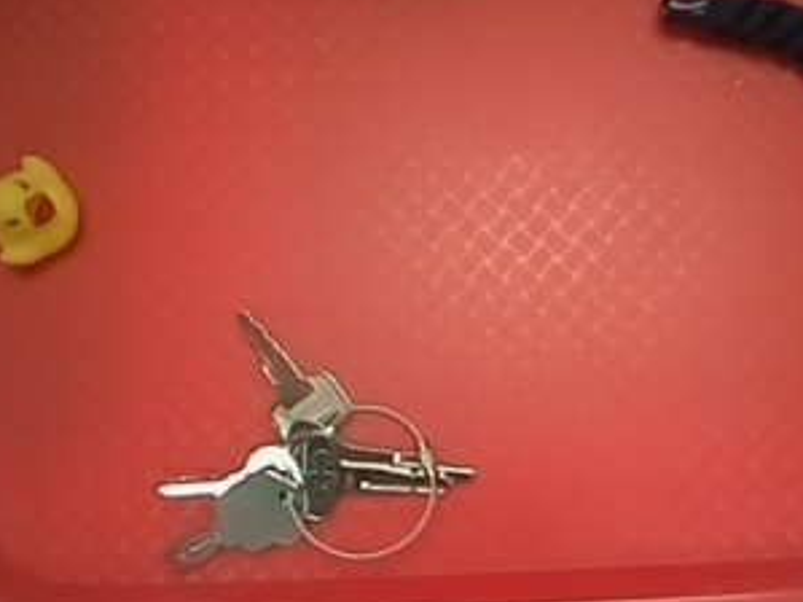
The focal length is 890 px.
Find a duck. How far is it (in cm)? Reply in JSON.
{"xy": [28, 213], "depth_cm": 28.0}
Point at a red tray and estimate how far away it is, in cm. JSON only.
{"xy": [519, 587], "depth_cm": 27.8}
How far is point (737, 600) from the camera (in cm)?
27.3
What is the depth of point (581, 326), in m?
0.29
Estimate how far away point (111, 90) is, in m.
0.30
